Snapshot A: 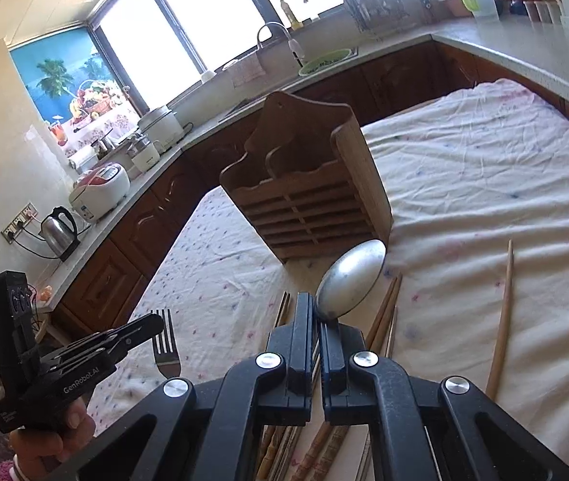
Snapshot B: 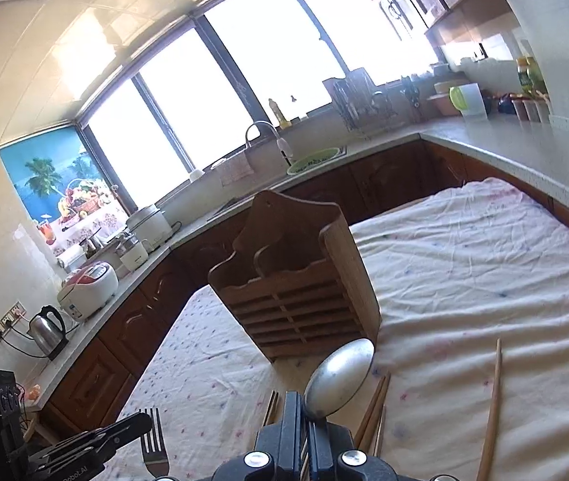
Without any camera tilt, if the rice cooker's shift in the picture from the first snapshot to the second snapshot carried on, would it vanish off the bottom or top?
bottom
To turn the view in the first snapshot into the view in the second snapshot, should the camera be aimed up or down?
up
